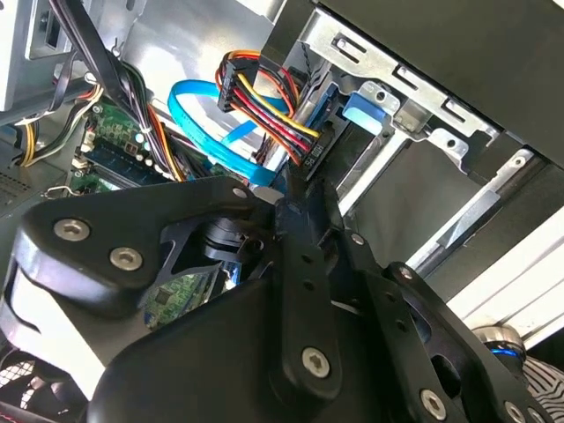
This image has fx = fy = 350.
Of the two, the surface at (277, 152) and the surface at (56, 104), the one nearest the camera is the surface at (277, 152).
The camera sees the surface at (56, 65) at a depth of 228 millimetres.
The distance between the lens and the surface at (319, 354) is 67 millimetres.
